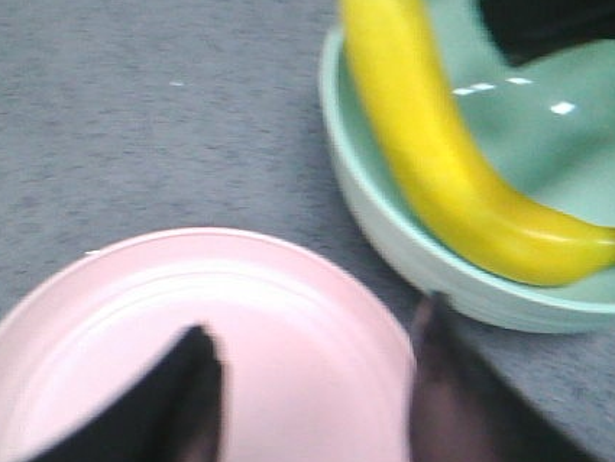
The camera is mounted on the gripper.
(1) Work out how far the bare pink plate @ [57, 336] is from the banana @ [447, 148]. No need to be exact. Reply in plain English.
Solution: Approximately 8 in.
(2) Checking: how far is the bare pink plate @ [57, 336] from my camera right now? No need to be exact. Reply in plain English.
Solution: Approximately 13 in.
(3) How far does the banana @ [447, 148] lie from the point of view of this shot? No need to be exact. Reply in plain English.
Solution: It's about 12 in away.
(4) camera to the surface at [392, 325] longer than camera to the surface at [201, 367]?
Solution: yes
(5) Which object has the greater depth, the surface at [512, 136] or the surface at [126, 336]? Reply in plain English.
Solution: Probably the surface at [512, 136].
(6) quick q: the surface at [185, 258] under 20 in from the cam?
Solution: yes
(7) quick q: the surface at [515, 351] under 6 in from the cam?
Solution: no
